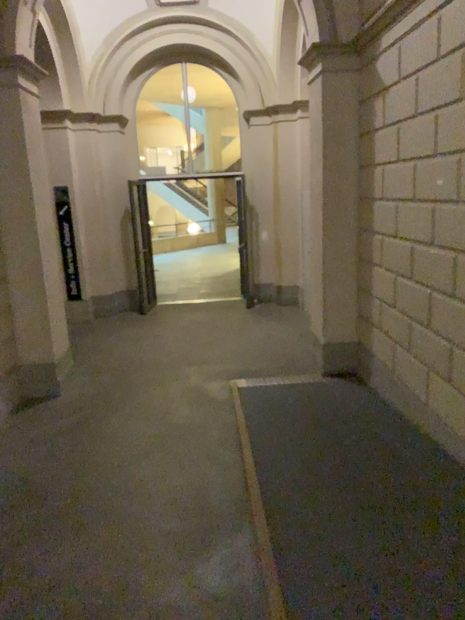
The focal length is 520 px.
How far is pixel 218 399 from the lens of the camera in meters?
4.91

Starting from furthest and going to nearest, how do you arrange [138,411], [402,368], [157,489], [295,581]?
[138,411] > [402,368] > [157,489] > [295,581]

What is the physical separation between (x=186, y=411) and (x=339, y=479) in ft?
6.26

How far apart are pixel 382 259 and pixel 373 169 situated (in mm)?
795

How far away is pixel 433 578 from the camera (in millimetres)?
2143

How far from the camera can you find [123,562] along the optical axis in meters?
2.76

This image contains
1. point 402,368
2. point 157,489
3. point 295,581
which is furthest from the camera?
point 402,368

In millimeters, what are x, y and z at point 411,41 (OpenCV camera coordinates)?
(1197, -1793, 3504)

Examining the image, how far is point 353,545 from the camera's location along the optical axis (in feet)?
7.87

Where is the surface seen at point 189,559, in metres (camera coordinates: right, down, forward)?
(-0.24, 1.33, 2.76)

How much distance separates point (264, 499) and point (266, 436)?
0.92 metres

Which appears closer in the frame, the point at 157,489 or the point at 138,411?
the point at 157,489

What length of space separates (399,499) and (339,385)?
2220 mm

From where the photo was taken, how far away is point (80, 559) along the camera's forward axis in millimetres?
2795

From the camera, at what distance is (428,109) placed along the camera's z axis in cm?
326

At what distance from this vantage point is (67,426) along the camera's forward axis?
4395 mm

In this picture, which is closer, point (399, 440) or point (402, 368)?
point (399, 440)

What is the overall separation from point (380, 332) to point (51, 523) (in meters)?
3.00

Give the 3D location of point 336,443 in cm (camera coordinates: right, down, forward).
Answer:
(70, 92, 356)

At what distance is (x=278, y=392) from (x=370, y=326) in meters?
1.09

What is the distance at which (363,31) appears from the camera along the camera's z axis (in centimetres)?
435

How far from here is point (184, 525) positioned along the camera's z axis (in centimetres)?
304
